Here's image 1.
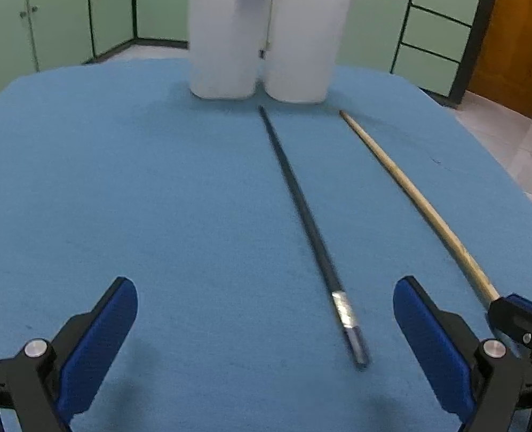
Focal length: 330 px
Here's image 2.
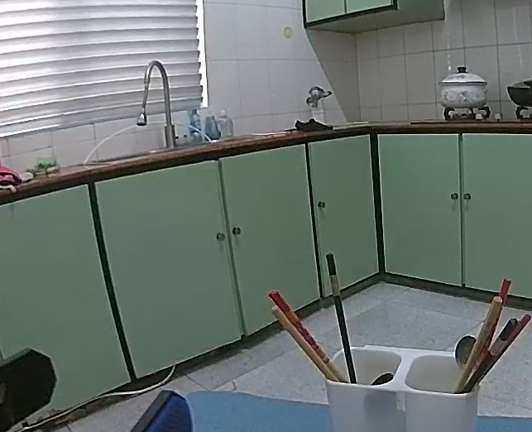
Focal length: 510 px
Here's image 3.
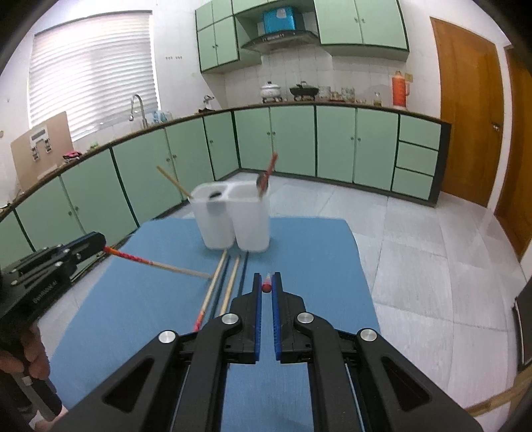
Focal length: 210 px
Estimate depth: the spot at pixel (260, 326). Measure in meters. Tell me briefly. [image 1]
Close to 0.151m.
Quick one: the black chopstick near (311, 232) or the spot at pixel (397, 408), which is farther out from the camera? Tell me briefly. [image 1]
The black chopstick near (311, 232) is more distant.
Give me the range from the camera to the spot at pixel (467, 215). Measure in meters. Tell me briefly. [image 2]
2.072m or so.
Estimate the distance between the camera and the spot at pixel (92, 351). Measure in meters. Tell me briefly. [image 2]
The depth is 1.594m.
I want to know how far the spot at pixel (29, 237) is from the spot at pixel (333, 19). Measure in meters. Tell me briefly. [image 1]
Roughly 0.295m.
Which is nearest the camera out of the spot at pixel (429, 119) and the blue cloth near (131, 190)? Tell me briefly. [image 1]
Pretty sure it's the blue cloth near (131, 190).
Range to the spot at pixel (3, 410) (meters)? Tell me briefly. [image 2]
About 0.123m from the camera.
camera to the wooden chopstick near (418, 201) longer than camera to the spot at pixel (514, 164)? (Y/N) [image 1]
N
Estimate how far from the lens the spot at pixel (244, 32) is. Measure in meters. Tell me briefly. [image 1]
Approximately 0.256m.
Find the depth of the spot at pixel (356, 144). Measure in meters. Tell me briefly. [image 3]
1.538m or so.
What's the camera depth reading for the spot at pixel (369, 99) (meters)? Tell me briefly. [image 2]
Roughly 3.054m from the viewpoint.
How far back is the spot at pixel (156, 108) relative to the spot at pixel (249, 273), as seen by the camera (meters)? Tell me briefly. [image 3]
Something like 1.335m.
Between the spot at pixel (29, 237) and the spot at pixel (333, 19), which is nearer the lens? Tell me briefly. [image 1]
The spot at pixel (29, 237) is closer to the camera.
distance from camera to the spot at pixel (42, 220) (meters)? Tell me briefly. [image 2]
About 1.473m.
